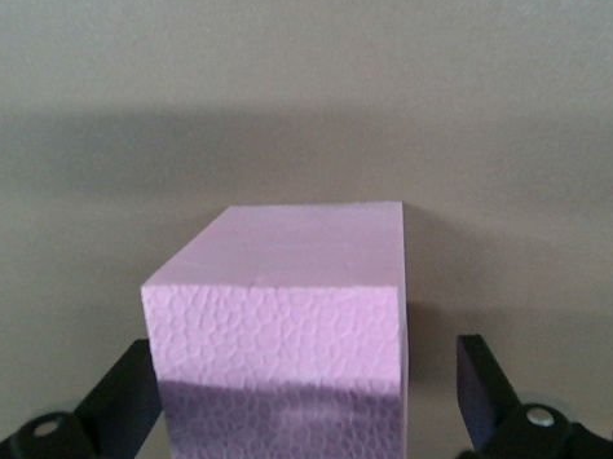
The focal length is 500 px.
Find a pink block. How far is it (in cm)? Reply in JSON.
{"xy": [277, 313], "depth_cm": 10.8}
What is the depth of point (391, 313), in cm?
10.5
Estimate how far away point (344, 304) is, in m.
0.106
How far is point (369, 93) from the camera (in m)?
0.161
